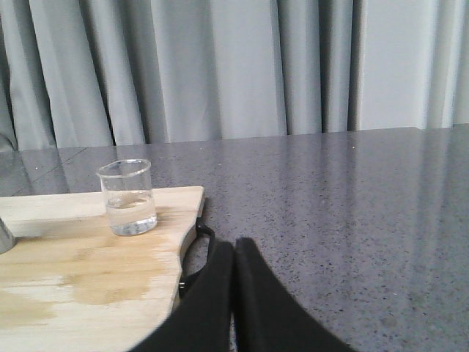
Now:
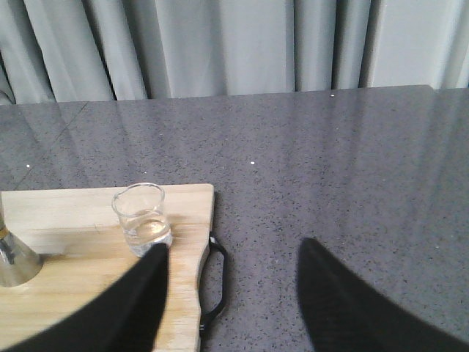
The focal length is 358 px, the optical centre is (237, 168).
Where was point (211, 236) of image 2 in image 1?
[199, 223]
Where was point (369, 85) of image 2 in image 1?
[358, 129]
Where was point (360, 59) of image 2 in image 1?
[347, 105]
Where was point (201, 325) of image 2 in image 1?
[181, 282]
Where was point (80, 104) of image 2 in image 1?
[79, 149]
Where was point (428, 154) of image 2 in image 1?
[420, 167]
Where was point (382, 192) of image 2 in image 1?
[377, 192]
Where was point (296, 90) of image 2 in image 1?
[288, 134]
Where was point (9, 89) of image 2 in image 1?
[13, 136]
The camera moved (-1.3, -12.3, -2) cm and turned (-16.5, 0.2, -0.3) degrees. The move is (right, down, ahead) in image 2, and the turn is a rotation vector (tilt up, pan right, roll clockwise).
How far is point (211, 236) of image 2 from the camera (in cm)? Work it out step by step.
Match in image 1: (199, 223)
Lens distortion: small
With the camera's turn undone = (199, 223) rotated by (16.5, -0.2, 0.3) degrees = (198, 119)
Parallax in y = 119 - 236 = -117 px
Pixels from centre = 119 - 168 = -49 px
Depth = (focal length × move down - pixels from centre × move ahead) / parallax = (358 × (-12.3) - (-49) × (-2)) / (-117) = (-4403.4 - 98) / (-117) = -4501.4 / (-117) = 38.5 cm
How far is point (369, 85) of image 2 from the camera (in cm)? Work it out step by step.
Match in image 1: (358, 129)
Lens distortion: small
With the camera's turn undone = (358, 129) rotated by (16.5, -0.2, 0.3) degrees = (366, 19)
Parallax in y = 19 - 85 = -66 px
Pixels from centre = 19 - 168 = -149 px
Depth = (focal length × move down - pixels from centre × move ahead) / parallax = (358 × (-12.3) - (-149) × (-2)) / (-66) = (-4403.4 - 298) / (-66) = -4701.4 / (-66) = 71.2 cm
